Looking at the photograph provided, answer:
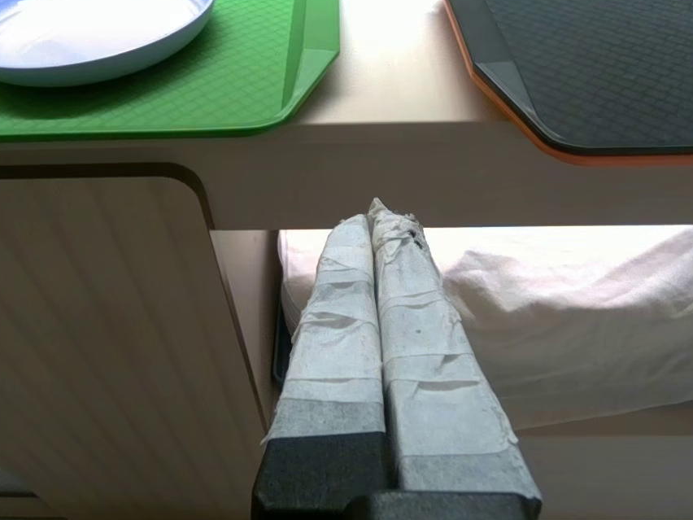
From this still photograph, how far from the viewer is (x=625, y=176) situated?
1.141 ft

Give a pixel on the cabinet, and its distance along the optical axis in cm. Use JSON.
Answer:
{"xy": [10, 328], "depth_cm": 48.5}

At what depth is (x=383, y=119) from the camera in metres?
0.32

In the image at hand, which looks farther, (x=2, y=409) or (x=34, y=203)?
(x=2, y=409)

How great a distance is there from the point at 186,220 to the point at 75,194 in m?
0.08

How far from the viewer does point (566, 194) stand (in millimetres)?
358

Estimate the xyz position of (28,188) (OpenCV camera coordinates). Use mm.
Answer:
(-218, -49, 351)

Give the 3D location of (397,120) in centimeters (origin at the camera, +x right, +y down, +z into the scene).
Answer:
(3.1, -8.4, 31.7)

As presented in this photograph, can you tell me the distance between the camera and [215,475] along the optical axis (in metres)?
0.76

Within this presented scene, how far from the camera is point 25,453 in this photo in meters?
0.71

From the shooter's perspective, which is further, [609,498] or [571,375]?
[609,498]

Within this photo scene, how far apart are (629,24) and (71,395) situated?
64.7cm

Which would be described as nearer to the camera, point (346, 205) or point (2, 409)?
point (346, 205)

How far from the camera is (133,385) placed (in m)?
0.57

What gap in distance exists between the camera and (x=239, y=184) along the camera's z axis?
1.178 feet

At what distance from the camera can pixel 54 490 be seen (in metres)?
0.81

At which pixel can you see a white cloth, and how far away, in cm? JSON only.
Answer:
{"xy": [618, 312], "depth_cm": 60.2}

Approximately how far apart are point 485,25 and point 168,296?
320 mm

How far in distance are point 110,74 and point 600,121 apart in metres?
0.30
